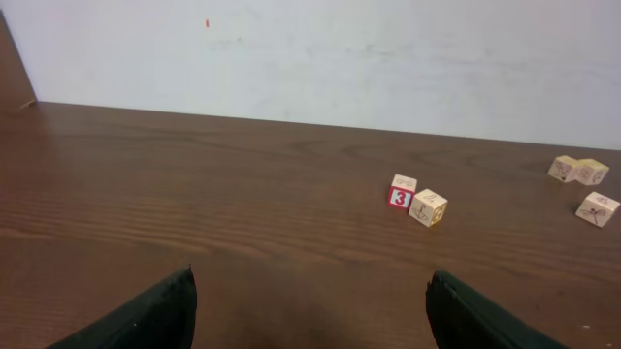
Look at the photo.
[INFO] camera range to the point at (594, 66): 20.8 inches
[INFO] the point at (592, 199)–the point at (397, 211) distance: 10.0 inches
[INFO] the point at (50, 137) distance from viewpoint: 19.7 inches
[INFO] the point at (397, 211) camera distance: 15.7 inches
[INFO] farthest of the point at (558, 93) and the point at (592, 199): The point at (558, 93)
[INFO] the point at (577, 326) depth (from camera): 10.9 inches
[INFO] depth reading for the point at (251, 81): 22.4 inches
